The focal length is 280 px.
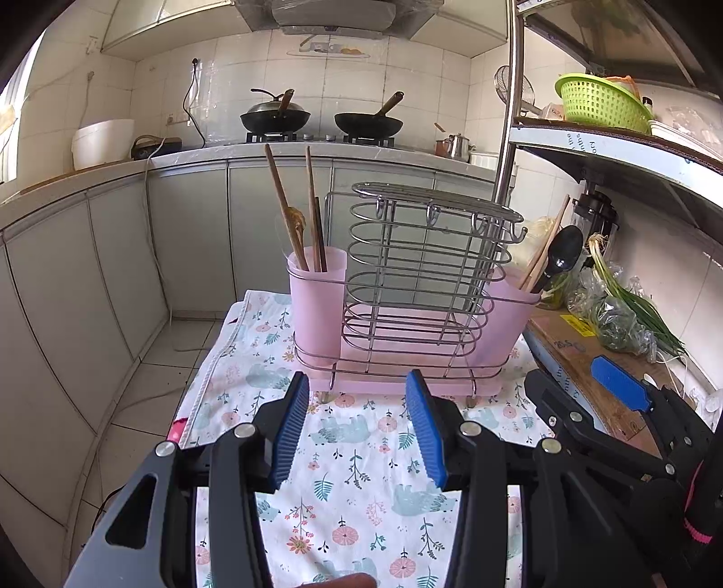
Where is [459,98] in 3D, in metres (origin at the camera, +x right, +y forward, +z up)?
(0.590, 1.216, 1.223)

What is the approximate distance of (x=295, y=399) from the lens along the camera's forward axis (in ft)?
0.337

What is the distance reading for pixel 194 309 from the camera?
1135 millimetres

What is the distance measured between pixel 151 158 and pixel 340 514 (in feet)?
4.021

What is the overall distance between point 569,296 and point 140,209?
1.413 m

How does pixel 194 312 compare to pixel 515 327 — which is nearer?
pixel 515 327

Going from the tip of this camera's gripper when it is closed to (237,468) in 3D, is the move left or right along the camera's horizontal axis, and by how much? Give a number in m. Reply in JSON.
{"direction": "left", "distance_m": 0.033}

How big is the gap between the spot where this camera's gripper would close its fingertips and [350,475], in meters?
0.173

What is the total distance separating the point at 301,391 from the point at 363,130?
4.000ft

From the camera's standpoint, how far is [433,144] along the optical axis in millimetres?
1361

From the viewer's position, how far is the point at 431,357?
0.341m

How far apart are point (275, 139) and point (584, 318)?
52.34 inches

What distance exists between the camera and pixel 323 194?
3.138ft

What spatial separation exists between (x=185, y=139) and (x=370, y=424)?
1.701m

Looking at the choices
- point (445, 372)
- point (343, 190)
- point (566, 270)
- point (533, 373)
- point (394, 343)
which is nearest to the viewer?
point (533, 373)

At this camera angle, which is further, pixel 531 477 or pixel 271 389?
pixel 271 389

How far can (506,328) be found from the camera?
0.900 feet

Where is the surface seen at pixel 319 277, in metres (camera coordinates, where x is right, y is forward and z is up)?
(-0.035, 0.243, 0.026)

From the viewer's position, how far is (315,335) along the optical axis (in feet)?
0.940

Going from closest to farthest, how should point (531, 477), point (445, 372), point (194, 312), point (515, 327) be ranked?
point (531, 477), point (515, 327), point (445, 372), point (194, 312)

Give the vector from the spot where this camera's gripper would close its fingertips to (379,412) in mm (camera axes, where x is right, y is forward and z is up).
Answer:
(24, 178, -88)

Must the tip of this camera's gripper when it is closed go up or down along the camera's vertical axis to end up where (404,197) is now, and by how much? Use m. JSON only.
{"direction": "up", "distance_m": 0.118}

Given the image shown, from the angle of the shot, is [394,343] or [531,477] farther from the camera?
[394,343]

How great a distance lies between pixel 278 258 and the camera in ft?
3.497

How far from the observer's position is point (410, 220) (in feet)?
3.426

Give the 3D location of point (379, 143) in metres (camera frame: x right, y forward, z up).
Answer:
(0.090, 1.099, 0.738)

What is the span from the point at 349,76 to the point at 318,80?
164 mm
